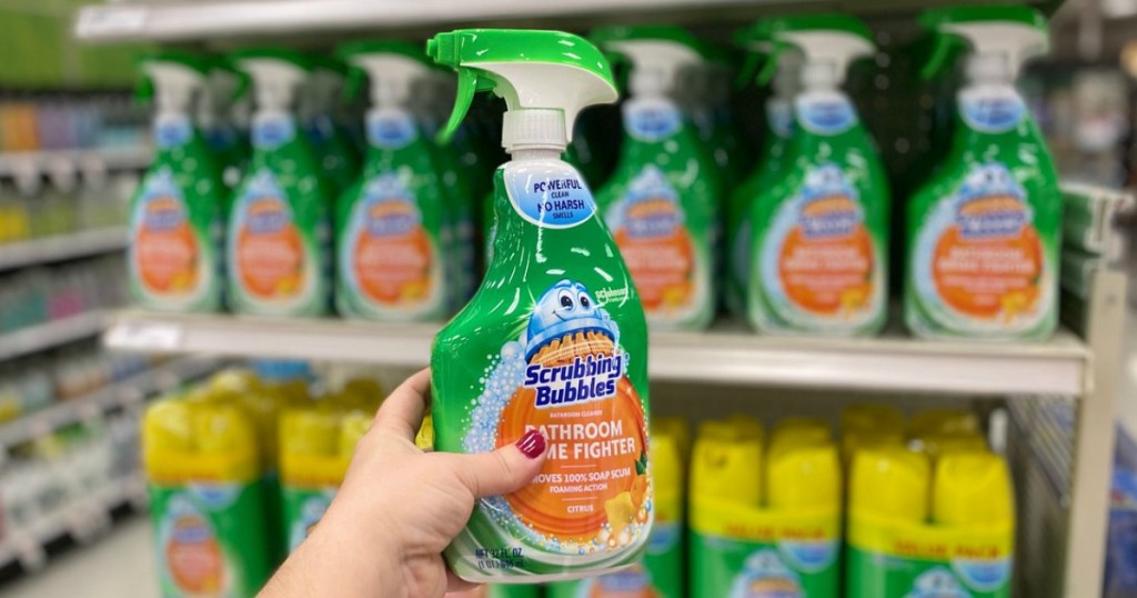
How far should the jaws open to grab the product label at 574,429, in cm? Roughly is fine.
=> 9 centimeters
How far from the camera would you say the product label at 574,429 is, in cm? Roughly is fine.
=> 72 centimeters
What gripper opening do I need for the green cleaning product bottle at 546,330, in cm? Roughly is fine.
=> 10 centimeters
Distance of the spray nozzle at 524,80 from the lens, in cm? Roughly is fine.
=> 71 centimeters
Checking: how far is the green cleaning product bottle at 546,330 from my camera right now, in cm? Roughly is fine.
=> 71 centimeters
